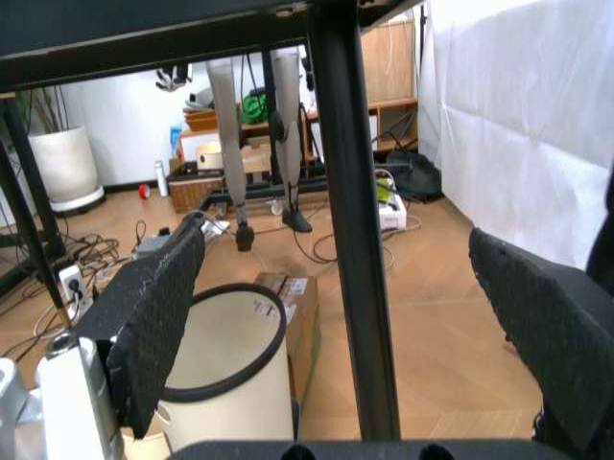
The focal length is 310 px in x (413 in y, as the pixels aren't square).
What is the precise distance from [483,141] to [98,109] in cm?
293.2

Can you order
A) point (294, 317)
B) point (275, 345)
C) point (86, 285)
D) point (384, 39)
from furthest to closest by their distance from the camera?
point (384, 39)
point (86, 285)
point (294, 317)
point (275, 345)

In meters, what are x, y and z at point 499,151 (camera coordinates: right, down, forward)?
(0.761, -0.234, 1.208)

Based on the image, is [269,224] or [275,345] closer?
[275,345]

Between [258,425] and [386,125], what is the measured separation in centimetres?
214.8

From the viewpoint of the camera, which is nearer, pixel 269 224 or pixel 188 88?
pixel 269 224

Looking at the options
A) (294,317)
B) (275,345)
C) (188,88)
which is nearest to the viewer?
(275,345)

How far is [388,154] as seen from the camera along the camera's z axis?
228.3 centimetres

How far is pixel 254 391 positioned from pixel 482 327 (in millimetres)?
925

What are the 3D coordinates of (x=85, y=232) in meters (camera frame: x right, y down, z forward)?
(-1.560, 0.005, 2.176)

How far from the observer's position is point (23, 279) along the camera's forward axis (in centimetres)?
164.7

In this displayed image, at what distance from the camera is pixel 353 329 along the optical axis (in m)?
0.33

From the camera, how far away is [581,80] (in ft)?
2.71

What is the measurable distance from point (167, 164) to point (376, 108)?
183.1 centimetres

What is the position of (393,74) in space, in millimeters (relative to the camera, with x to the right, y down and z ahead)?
(610, -814, 2133)

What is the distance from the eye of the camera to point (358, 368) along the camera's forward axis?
1.126 feet

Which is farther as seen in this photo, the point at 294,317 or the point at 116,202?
the point at 116,202

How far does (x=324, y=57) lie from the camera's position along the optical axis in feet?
0.86

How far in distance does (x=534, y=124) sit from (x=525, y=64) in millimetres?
163

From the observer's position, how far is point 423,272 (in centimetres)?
134.0

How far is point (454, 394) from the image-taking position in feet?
2.86

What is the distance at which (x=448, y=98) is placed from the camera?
162.0 cm

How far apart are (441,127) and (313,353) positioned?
1269mm
